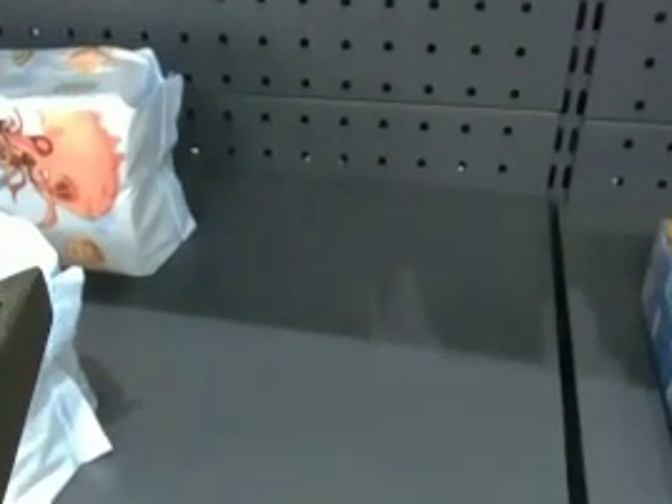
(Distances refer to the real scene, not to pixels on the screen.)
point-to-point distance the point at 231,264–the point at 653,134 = 258 mm
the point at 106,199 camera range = 415 mm
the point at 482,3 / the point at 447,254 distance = 142 mm
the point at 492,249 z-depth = 475 mm
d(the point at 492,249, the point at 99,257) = 219 mm
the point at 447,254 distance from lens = 470 mm
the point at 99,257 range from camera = 437 mm
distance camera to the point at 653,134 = 500 mm
